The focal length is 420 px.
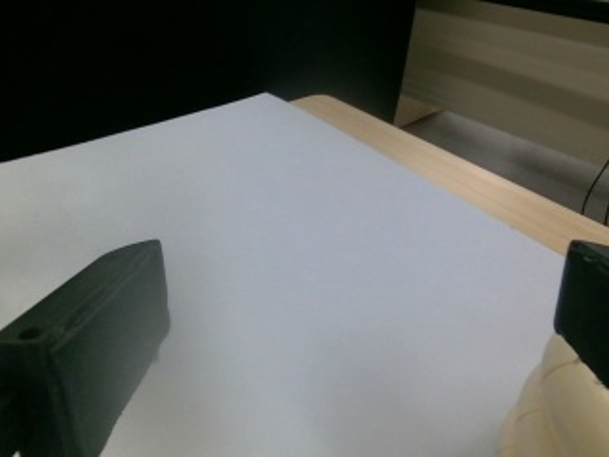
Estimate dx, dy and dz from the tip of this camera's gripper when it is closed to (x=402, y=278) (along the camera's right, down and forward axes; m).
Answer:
(0.059, 0.031, 0.194)

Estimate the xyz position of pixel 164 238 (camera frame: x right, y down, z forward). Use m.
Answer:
(-0.114, 0.008, 0.346)

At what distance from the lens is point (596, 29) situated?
1.114 metres

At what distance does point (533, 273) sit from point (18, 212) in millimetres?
438

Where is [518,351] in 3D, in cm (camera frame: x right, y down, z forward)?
(13.6, 7.8, 25.4)

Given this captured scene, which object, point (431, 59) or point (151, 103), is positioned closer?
point (151, 103)

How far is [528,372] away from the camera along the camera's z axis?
24.2 cm

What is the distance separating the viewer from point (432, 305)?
28.5 centimetres

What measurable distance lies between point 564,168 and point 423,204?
5.265ft

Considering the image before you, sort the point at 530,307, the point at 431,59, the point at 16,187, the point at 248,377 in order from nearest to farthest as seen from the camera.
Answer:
the point at 248,377 < the point at 530,307 < the point at 16,187 < the point at 431,59

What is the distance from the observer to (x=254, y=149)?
46.3 centimetres

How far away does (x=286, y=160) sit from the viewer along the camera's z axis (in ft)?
1.453

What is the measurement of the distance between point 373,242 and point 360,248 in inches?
0.54

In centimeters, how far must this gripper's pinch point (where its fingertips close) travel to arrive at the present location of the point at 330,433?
14.8

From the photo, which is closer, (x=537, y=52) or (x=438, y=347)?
(x=438, y=347)

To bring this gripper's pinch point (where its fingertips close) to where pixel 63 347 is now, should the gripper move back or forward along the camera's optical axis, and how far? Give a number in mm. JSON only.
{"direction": "back", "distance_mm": 53}

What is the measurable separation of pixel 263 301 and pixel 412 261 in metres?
0.119

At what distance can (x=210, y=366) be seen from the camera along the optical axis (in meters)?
0.252

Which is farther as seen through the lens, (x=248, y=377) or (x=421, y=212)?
(x=421, y=212)

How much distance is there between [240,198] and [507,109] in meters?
1.327

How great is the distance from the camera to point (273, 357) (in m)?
0.257

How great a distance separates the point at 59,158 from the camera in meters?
0.451

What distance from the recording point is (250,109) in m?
0.550

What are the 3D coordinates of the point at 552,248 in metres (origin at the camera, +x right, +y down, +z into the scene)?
(0.224, 0.018, 0.361)

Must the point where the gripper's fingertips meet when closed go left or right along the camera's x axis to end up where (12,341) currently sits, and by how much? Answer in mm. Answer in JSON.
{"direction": "left", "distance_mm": 53}

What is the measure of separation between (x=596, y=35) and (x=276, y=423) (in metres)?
1.391

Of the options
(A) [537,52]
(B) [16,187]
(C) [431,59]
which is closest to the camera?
(B) [16,187]
